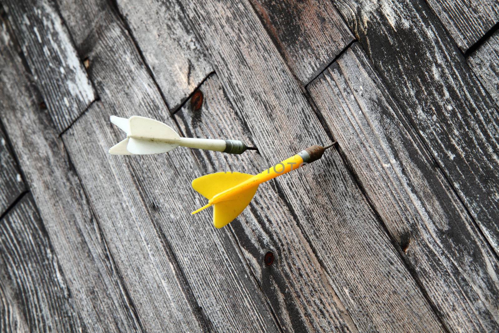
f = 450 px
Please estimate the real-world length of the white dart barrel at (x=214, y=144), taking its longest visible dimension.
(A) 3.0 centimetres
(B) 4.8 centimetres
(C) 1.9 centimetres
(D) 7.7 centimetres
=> B
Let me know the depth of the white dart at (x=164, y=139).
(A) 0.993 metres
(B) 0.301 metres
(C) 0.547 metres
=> B
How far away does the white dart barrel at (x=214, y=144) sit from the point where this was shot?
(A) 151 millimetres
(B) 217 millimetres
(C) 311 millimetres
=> C
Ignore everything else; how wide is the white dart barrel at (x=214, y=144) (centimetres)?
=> 0.8 centimetres
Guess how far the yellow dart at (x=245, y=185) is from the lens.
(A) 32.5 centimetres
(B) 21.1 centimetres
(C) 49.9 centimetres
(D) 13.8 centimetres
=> A
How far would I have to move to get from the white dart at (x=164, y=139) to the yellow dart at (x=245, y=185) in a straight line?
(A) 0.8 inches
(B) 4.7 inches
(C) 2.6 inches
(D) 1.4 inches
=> C
